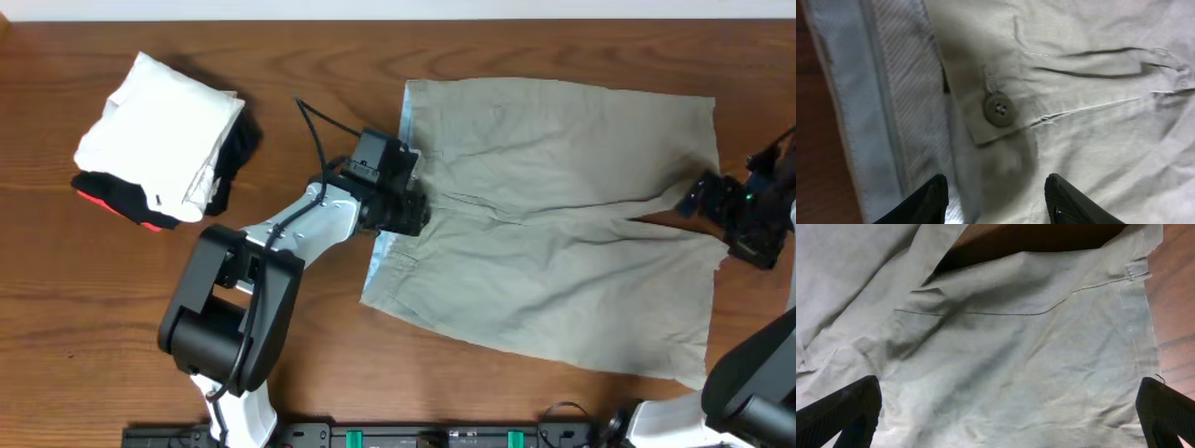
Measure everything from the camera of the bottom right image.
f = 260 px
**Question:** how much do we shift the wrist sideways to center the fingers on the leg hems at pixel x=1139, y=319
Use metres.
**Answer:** 0.099 metres right

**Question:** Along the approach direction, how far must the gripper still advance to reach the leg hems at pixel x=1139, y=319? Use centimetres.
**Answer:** approximately 10.3 centimetres

